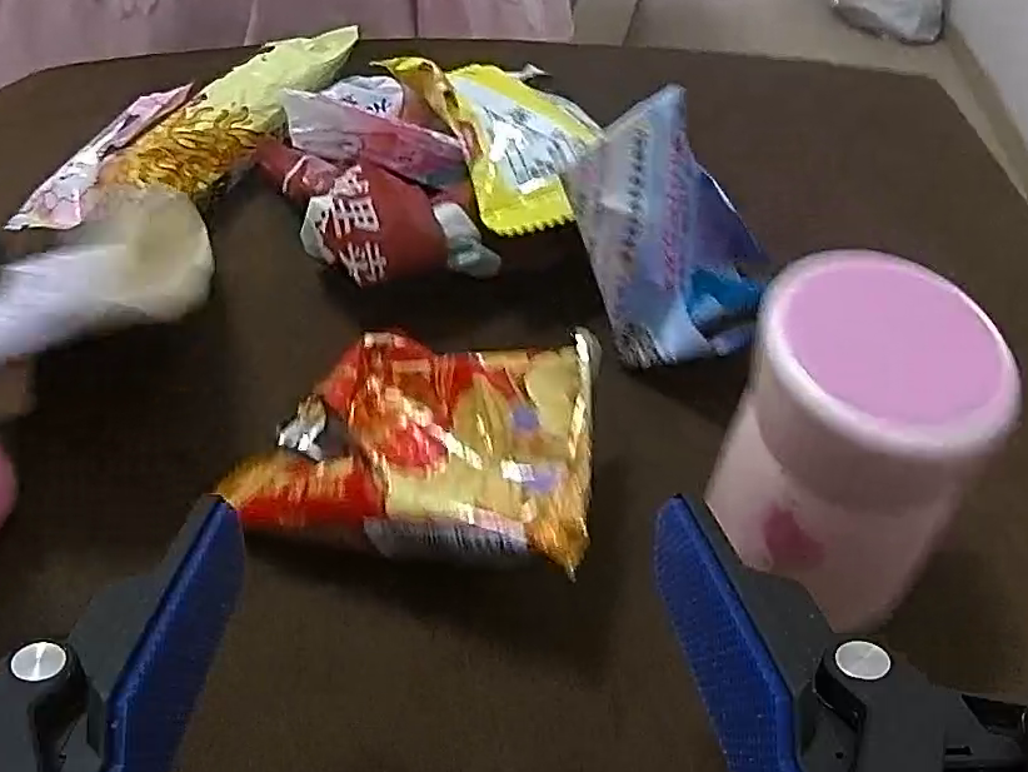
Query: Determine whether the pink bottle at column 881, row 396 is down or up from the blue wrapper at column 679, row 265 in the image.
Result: Down
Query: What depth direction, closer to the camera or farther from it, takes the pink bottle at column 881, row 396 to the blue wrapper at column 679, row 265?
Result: Farther
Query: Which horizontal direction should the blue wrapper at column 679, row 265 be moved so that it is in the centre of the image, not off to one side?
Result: Left
